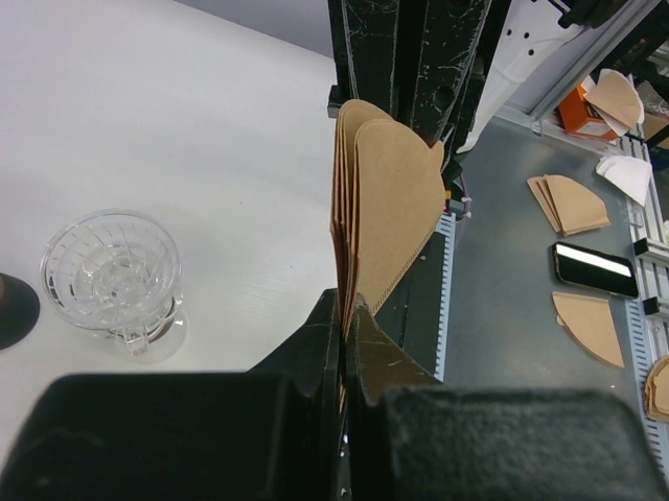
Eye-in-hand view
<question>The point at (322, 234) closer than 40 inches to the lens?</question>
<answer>yes</answer>
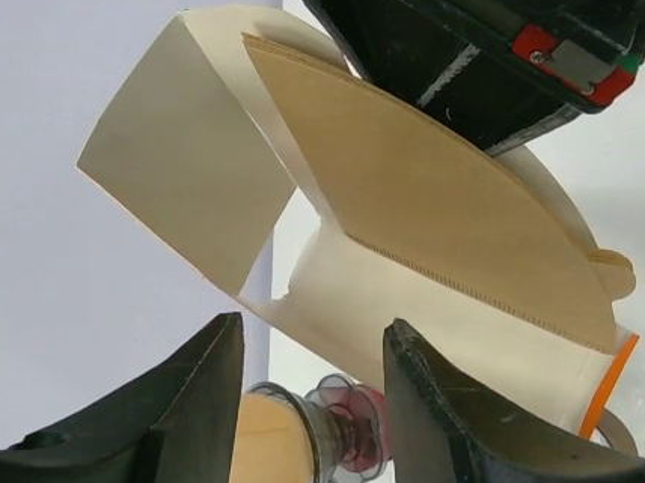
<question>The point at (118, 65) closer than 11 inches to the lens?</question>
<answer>no</answer>
